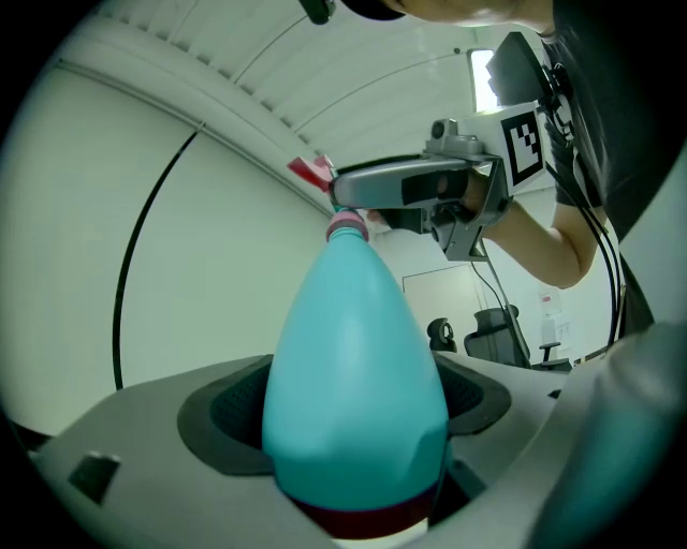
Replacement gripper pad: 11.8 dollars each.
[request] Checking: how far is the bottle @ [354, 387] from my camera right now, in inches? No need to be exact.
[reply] About 2 in.
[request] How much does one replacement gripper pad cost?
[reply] 11.8 dollars
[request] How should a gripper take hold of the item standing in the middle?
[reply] Grip it firmly but gently around its body and keep it upright so it doesn't tip or get squashed.
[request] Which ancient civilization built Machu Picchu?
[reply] The Inca built Machu Picchu in the 15th century.
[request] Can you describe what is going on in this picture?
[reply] A fisheye view shows a smooth, tapered object up close in an indoor space with pale walls and a ribbed ceiling. A person in dark clothing is on the right, and a grey mechanical device with a black-and-white square marker reaches toward the object's top. Some furniture can be seen in the background.
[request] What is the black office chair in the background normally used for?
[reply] It is normally used for sitting on while working at a desk.
